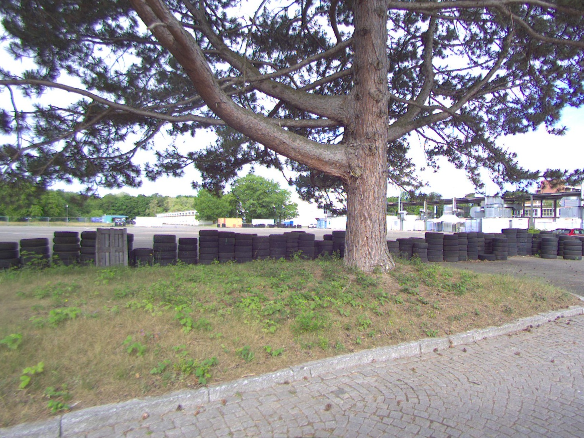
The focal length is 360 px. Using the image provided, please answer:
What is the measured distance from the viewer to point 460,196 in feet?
251

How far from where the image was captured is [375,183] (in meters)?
7.54

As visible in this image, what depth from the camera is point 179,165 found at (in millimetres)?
10552

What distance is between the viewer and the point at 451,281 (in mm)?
6942

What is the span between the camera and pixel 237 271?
27.1ft

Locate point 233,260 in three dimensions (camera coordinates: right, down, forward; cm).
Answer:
(-168, 116, 1042)

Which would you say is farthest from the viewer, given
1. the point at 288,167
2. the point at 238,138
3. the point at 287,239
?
the point at 287,239

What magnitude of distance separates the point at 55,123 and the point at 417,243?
11965 mm

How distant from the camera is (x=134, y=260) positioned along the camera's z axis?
436 inches

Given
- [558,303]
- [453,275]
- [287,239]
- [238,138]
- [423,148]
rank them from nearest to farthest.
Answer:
[558,303] → [453,275] → [238,138] → [287,239] → [423,148]

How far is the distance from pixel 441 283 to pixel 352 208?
2.31m

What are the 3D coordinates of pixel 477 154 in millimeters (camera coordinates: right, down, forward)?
(6791, -2276, 12848)

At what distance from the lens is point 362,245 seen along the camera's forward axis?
24.9 feet

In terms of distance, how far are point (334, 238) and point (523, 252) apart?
402 inches

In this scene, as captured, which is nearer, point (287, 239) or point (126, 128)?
point (126, 128)

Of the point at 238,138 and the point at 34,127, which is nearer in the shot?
the point at 34,127

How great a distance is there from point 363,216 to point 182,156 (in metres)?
5.98

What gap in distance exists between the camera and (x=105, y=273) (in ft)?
22.7

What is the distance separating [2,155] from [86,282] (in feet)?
10.4

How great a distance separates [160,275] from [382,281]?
15.3ft

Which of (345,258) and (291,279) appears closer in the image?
(291,279)

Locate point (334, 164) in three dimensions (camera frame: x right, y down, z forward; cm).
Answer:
(94, -114, 773)

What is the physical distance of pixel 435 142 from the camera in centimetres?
1425
